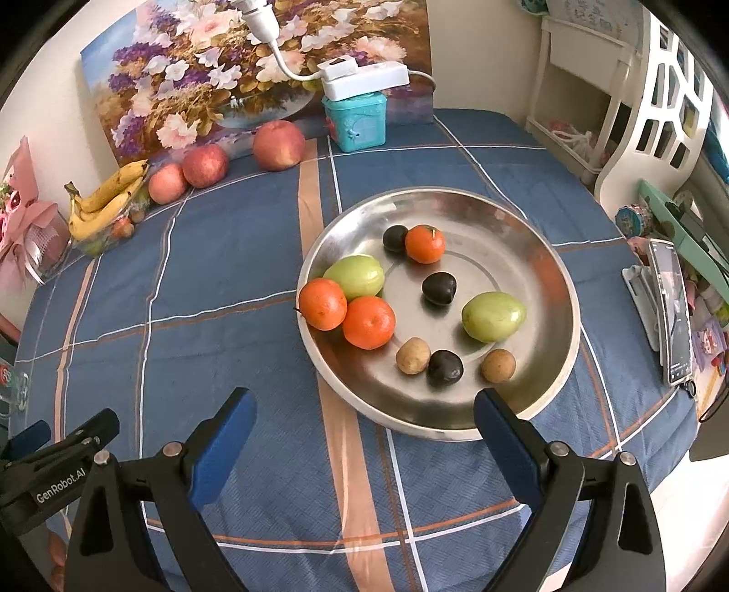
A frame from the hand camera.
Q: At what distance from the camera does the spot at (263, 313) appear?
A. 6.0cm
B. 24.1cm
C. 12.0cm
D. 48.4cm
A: B
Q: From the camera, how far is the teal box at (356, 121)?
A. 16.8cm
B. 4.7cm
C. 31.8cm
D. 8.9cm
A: C
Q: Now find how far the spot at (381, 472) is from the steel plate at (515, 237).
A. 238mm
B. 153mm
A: A
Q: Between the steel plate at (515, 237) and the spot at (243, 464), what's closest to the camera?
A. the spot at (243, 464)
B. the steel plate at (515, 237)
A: A
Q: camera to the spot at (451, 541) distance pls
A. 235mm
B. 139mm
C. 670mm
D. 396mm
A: B
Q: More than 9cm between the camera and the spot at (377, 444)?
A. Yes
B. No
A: A
